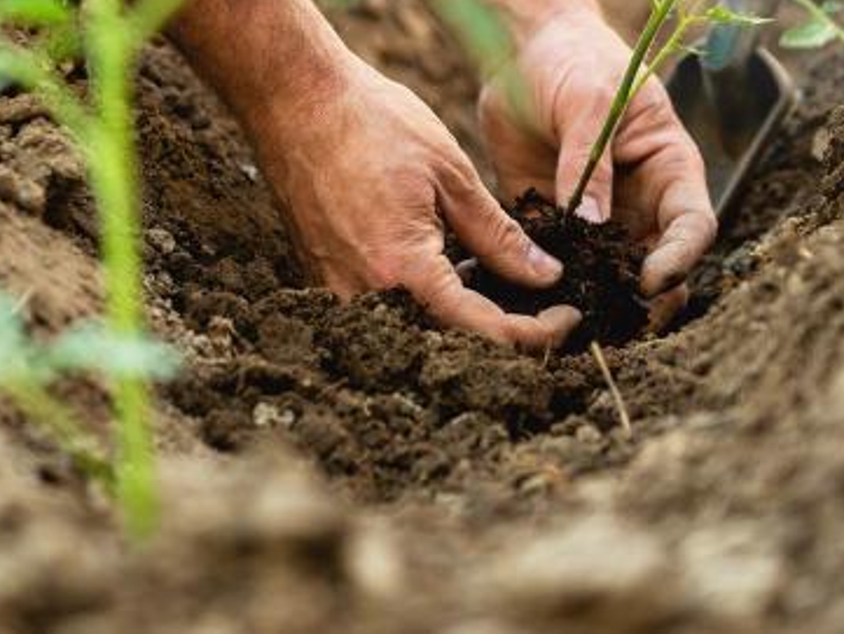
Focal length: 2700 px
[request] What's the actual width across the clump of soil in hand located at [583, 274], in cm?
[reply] 5.7 centimetres
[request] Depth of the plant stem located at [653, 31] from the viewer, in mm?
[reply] 1184 millimetres
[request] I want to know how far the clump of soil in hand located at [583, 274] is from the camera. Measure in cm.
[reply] 126.6 centimetres
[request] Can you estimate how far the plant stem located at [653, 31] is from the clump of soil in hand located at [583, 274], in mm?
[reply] 141 millimetres
